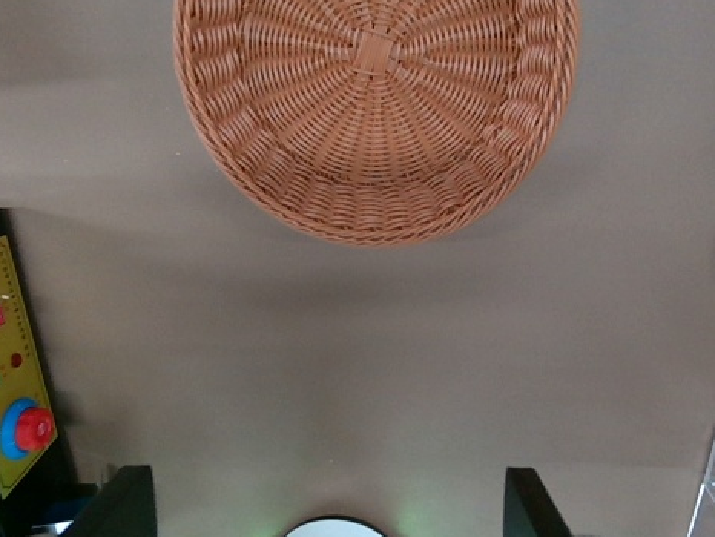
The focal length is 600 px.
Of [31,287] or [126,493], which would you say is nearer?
[126,493]

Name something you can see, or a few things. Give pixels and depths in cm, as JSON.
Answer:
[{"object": "bare basket", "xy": [375, 65], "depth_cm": 47.7}]

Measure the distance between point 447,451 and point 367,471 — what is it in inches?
3.61

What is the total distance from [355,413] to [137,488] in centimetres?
49.6

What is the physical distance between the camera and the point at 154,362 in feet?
2.034

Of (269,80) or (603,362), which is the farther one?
(603,362)

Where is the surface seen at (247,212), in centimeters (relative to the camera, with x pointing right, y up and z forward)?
(-9.9, 5.1, 54.8)

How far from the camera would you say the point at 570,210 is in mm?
520

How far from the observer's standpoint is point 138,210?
0.557 m

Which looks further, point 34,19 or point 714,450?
point 714,450

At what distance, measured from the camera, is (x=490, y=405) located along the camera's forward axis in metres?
0.603

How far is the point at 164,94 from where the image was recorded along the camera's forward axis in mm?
514

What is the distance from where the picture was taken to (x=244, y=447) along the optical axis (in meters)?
0.652

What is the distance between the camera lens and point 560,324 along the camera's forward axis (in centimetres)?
56.2

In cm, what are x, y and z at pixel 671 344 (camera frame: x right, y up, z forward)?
(30.3, -7.3, 56.0)

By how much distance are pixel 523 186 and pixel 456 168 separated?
0.219 ft

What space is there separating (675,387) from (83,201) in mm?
598

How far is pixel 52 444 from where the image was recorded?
64.2cm
